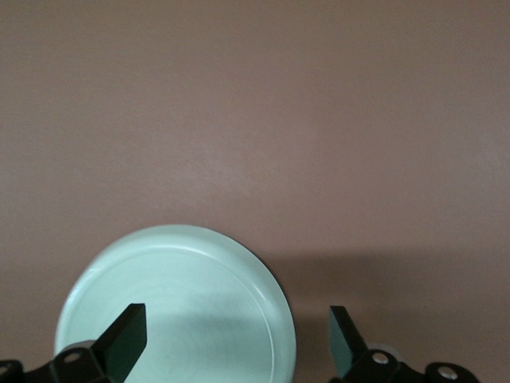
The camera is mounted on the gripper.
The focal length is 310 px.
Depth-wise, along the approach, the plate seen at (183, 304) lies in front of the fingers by 54 mm.
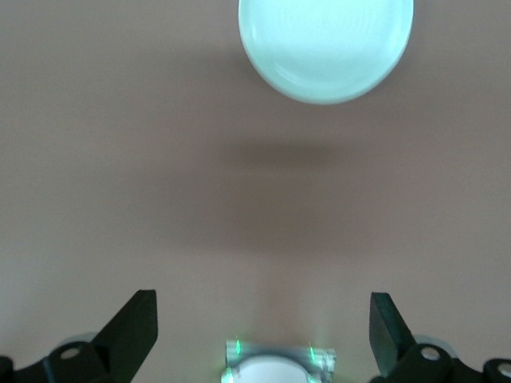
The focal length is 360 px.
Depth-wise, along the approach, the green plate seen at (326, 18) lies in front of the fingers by 247 mm.
